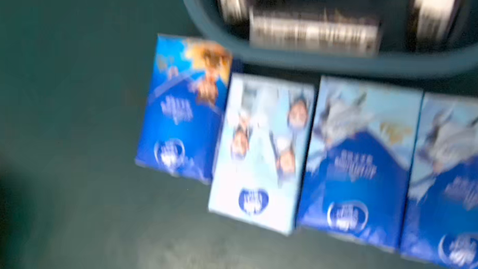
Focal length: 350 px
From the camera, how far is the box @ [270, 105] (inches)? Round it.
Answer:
7 inches.
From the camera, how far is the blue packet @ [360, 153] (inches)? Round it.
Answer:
7 inches.
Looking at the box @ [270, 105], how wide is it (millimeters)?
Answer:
47 millimeters.
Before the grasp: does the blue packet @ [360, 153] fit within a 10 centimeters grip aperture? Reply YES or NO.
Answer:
YES.
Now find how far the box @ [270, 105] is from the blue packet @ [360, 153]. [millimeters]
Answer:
51 millimeters.
